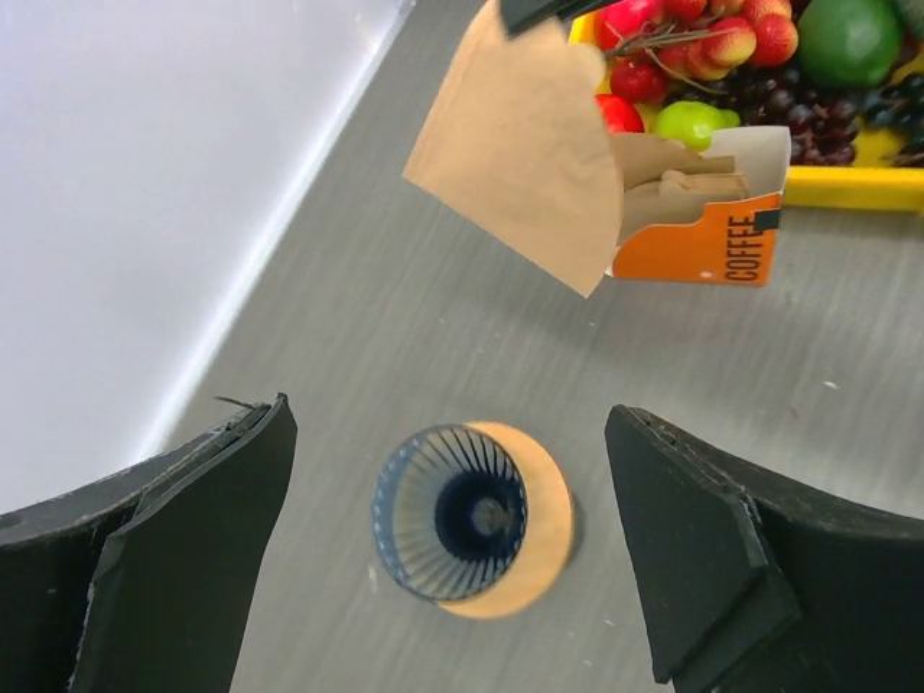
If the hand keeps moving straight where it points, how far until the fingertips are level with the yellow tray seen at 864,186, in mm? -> about 274mm
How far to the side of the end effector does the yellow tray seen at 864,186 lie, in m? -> 0.302m right
